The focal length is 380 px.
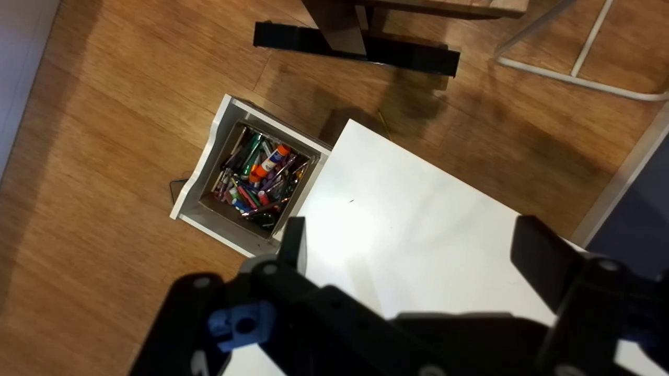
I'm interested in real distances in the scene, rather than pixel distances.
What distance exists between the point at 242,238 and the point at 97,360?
3.663ft

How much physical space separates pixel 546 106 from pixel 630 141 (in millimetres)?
278

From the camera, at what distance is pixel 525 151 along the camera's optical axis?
1.242 meters

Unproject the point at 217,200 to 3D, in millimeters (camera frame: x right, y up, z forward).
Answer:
(-303, -27, 963)

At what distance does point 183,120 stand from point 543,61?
4.038 ft

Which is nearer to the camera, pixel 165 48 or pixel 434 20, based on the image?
pixel 434 20

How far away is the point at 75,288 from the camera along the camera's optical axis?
5.030 ft

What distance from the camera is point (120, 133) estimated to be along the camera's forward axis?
143.6cm

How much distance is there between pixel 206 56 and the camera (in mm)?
1361

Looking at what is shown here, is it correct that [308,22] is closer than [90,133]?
Yes

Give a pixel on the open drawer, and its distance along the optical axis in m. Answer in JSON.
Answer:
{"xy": [204, 157], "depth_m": 0.895}

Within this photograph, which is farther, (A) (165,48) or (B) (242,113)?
(A) (165,48)

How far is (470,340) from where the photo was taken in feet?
0.293

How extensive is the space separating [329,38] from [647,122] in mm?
1021

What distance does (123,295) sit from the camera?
150.6 cm

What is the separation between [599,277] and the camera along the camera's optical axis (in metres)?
0.111

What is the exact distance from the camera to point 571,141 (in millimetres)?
1221

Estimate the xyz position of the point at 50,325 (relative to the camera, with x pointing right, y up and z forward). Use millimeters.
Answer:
(-1172, -552, 1569)
